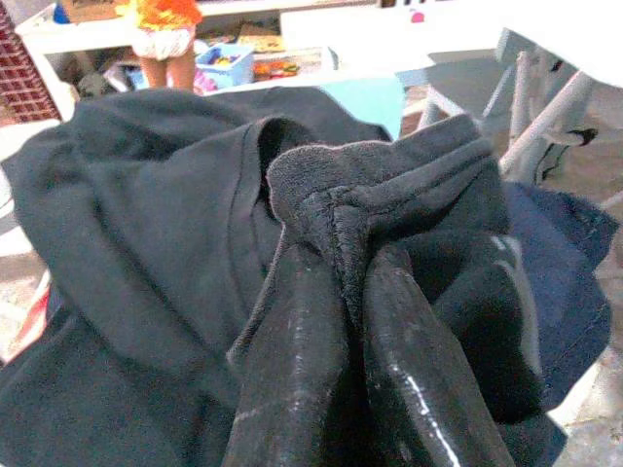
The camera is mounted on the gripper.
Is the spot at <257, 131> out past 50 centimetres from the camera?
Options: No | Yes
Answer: No
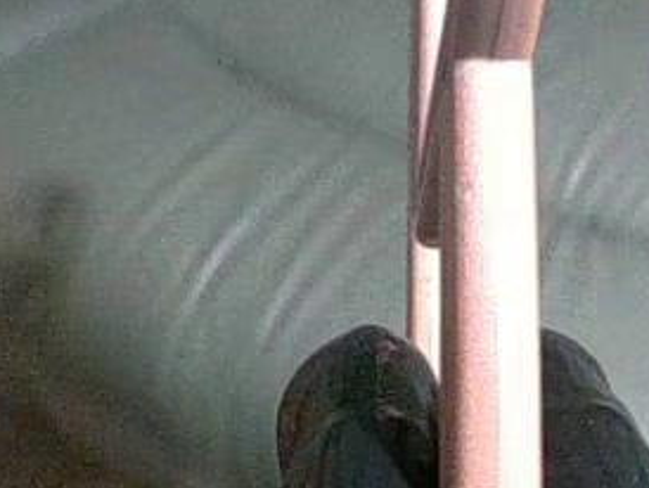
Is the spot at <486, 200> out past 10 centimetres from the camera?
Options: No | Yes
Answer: No
